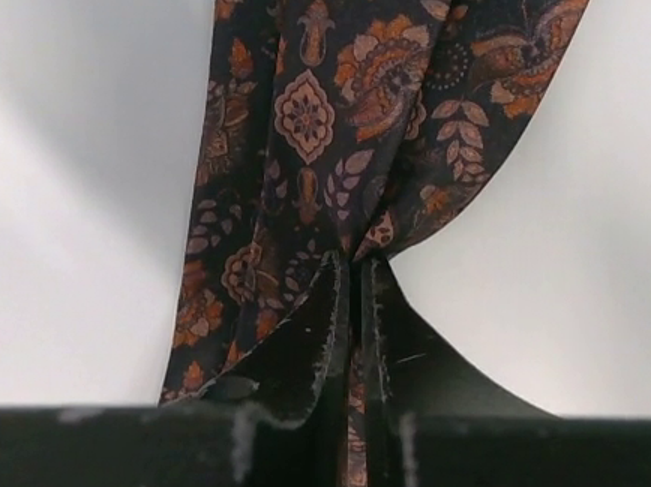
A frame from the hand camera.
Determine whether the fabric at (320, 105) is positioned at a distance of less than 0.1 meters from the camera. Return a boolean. False
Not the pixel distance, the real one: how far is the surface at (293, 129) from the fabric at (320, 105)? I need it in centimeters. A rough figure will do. 1 centimeter
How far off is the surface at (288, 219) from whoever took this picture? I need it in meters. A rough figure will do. 0.16 meters
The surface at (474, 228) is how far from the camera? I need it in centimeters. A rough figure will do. 16 centimeters
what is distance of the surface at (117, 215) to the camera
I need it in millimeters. 169 millimeters
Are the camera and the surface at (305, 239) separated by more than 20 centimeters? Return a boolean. False
